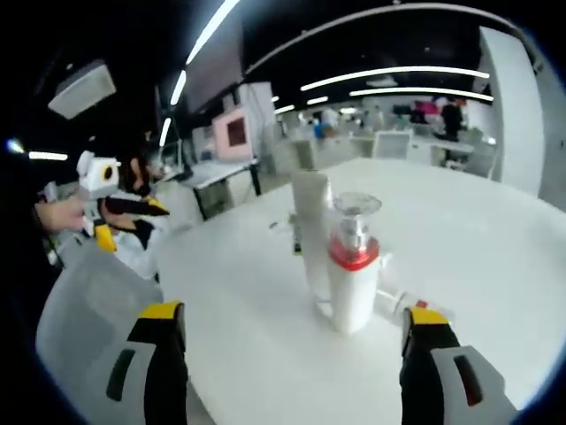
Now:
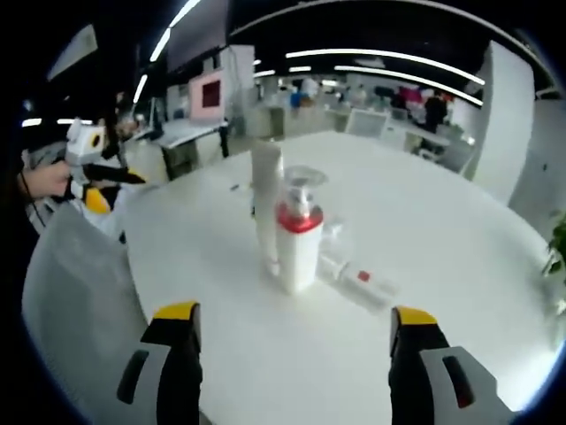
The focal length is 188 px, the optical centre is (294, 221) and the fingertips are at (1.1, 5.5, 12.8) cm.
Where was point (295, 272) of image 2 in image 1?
[351, 311]
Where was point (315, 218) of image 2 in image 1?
[371, 251]
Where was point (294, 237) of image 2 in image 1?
[351, 274]
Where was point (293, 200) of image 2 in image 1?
[346, 233]
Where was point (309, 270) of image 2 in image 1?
[367, 307]
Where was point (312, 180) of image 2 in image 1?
[367, 208]
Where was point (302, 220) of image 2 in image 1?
[358, 254]
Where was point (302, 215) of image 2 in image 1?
[358, 249]
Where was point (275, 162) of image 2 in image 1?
[322, 191]
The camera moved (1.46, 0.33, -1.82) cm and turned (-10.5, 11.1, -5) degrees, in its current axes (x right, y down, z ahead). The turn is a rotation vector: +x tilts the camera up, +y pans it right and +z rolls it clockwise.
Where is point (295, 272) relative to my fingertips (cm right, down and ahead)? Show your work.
Same point in image 1: (351, 311)
Lens distortion: too large to triangulate
Depth by eye: about 20.4 cm
Right of the camera: about 0.2 cm
Down from the camera: about 5.7 cm
Offset = (right, down, depth) - fingertips = (0.2, 5.7, 20.4) - (1.1, 5.5, 12.8) = (-0.9, 0.2, 7.6) cm
Would the fingertips close on that exact spot? no
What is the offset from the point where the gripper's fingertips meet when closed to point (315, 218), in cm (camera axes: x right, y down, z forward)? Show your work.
Same point in image 1: (371, 251)
Lens distortion: too large to triangulate
Depth by eye: about 17.4 cm
Right of the camera = (x - centre x) * depth / focal length = (315 - 294) * 17.4 / 188 = 1.9 cm
Down from the camera = (y - centre y) * depth / focal length = (218 - 221) * 17.4 / 188 = -0.3 cm
Offset = (right, down, depth) - fingertips = (1.9, -0.3, 17.4) - (1.1, 5.5, 12.8) = (0.8, -5.8, 4.6) cm
Would the fingertips close on that exact spot? no
